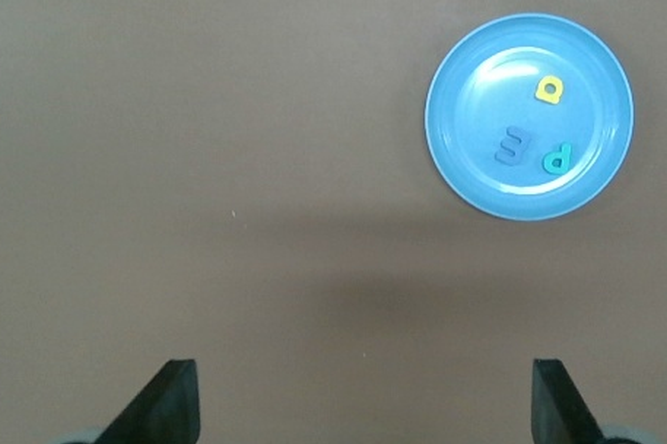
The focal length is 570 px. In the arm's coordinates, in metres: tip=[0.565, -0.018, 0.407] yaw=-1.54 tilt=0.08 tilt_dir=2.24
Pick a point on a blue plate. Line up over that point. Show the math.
Blue plate: at (530, 97)
Going straight down, the gripper lands at: (417, 166)
Error right in the picture ≈ 0.110 m
Error up in the picture ≈ 0.067 m
Picture right, in the arm's axes = (cos(yaw), sin(yaw)) = (cos(-1.54), sin(-1.54)) = (0.031, -1.000)
Picture up, in the arm's axes = (-sin(yaw), cos(yaw)) = (1.000, 0.031)
Move = error right · picture right + error up · picture up = 0.110 · (0.031, -1.000) + 0.067 · (1.000, 0.031) = (0.070, -0.108) m
Goal = tip + move = (0.565, -0.018) + (0.070, -0.108) = (0.635, -0.126) m
Distance to move = √(0.070² + (-0.108)²) = 0.129 m
Already lined up (within 0.02 m)? 0.129 ≥ 0.02, so no
